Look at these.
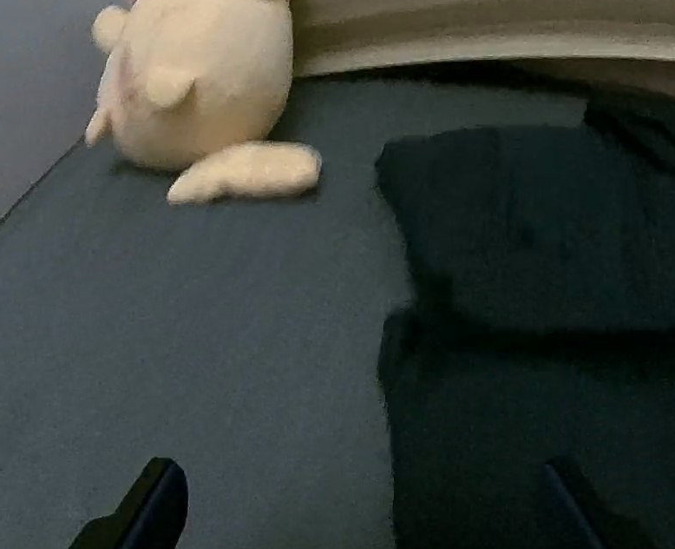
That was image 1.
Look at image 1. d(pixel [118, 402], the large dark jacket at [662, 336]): 0.30 m
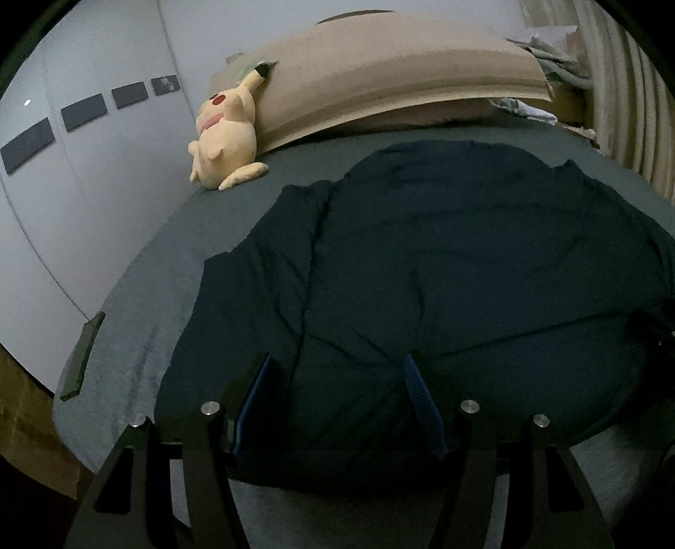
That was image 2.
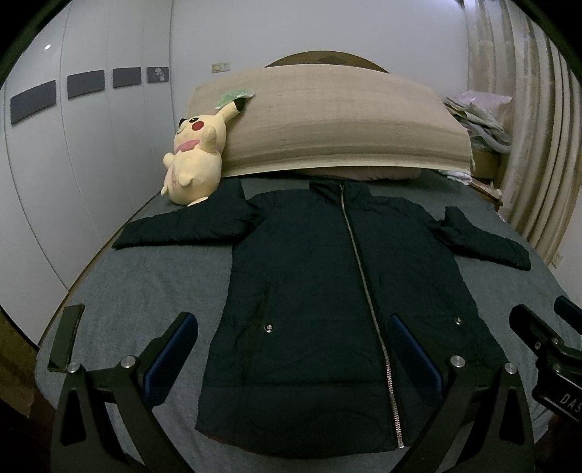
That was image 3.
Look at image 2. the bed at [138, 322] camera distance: 0.25 m
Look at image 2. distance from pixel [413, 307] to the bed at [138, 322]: 0.32 m
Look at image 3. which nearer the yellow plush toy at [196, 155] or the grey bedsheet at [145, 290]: The grey bedsheet
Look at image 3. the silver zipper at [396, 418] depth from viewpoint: 0.17 m
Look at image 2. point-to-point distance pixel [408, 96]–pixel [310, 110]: 0.28 m
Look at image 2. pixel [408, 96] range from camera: 0.58 m
